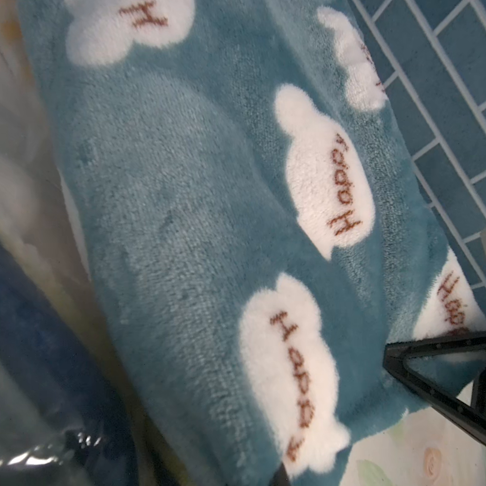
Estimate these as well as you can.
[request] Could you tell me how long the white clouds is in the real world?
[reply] approximately 8.3 centimetres
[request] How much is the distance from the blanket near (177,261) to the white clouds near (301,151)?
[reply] approximately 9.5 centimetres
